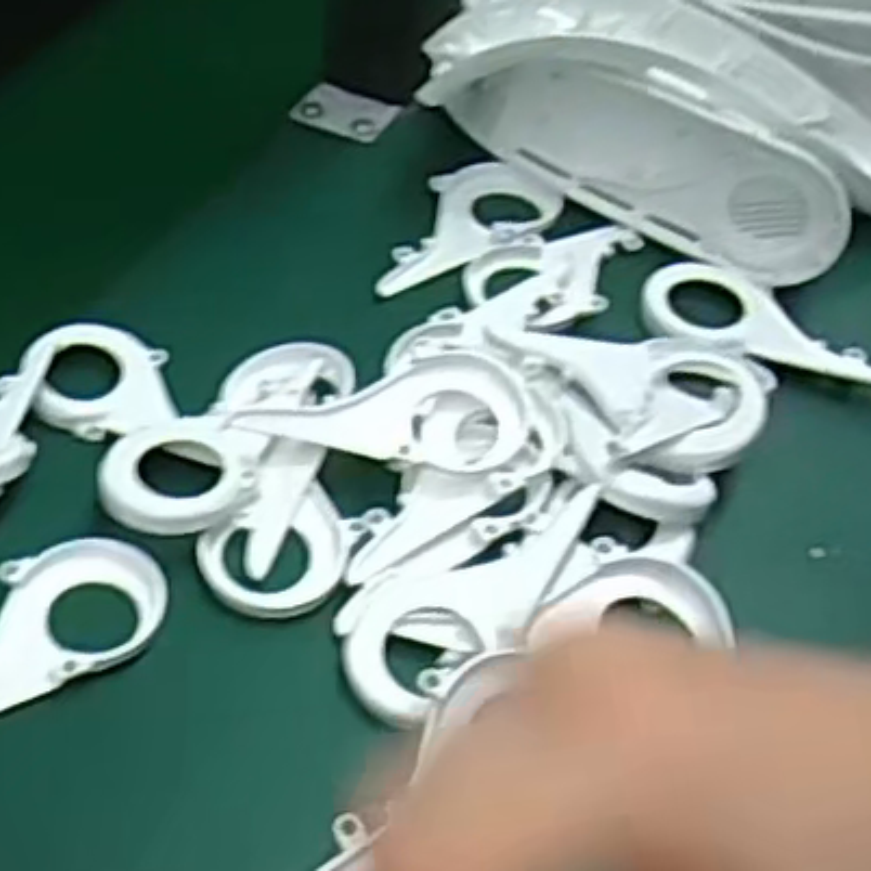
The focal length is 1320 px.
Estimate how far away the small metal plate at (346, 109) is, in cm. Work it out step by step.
Opposite edges: (289, 114), (403, 106)
True span ≈ 5.0 cm
Apparent span = sqrt((403 - 289)^2 + (114 - 106)^2) = 114 px
Distance from the camera = focal length * true span / apparent span = 1320 * 5.0 / 114 = 57.9 cm
